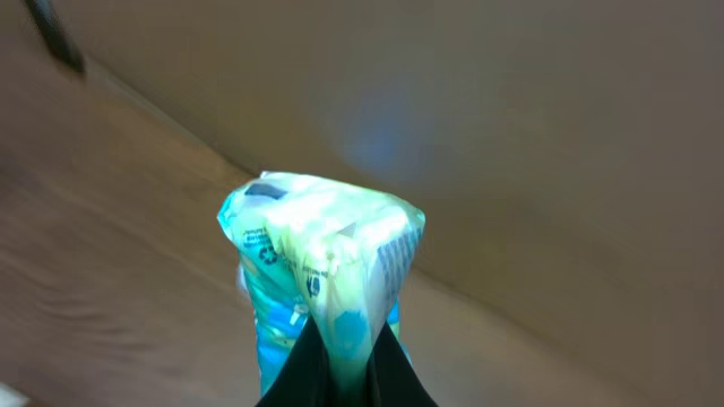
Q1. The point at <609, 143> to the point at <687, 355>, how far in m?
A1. It's about 0.282 metres.

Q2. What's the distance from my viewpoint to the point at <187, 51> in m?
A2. Depth: 0.476 metres.

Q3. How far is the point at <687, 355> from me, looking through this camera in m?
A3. Depth: 0.386 metres.

